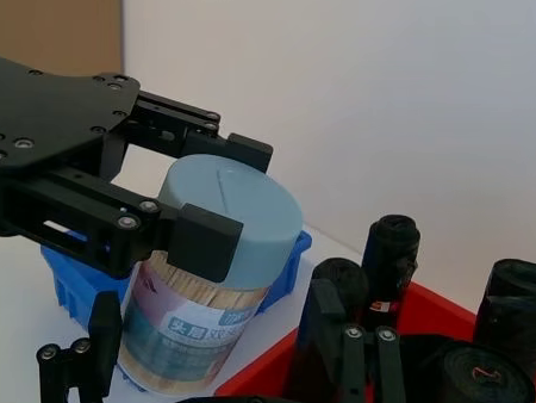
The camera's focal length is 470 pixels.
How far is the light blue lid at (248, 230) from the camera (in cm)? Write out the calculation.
True size ≈ 5.1 cm
Endpoints: (195, 155), (279, 273)
Size in the image = √((279 - 195)² + (273 - 155)²) = 145 px
Depth = focal length × true size / size in the image = 470 × 5.1 / 145 = 16.5 cm
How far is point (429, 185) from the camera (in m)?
0.517
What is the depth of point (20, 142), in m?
0.135
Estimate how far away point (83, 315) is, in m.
0.450
